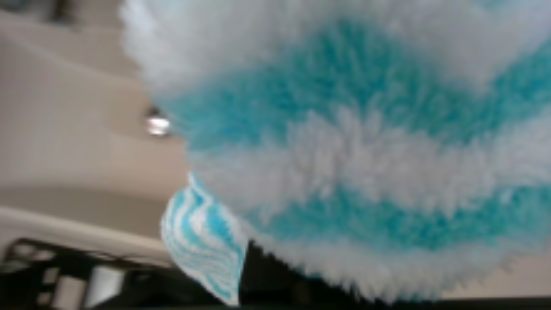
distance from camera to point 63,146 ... 560 mm.
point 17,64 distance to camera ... 513 mm.
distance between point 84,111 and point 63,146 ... 81 mm.
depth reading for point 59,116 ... 563 mm.
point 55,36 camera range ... 482 mm.
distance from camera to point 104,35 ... 461 mm.
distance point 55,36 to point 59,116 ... 162 mm.
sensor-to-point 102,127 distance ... 569 mm.
